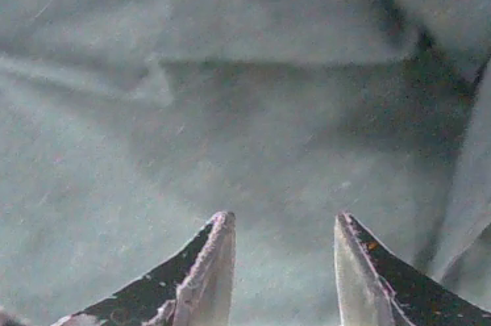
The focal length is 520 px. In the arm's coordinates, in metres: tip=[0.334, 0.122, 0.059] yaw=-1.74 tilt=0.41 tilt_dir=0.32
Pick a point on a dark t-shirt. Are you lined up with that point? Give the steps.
Dark t-shirt: at (128, 33)
Where the gripper would land: (312, 143)
Offset right in the image: about -0.066 m
Offset up in the image: about 0.038 m
Image right, in the arm's axes = (cos(yaw), sin(yaw)) = (cos(-1.74), sin(-1.74)) = (-0.168, -0.986)
Image up, in the arm's axes = (-sin(yaw), cos(yaw)) = (0.986, -0.168)
Move = offset right * image right + offset up * image up = -0.066 * (-0.168, -0.986) + 0.038 * (0.986, -0.168) = (0.049, 0.059) m
Target = tip + move = (0.334, 0.122) + (0.049, 0.059) = (0.383, 0.181) m
Length of the move = sqrt(0.049^2 + 0.059^2) = 0.077 m
Lined up (within 0.02 m)? 0.077 >= 0.02, so no
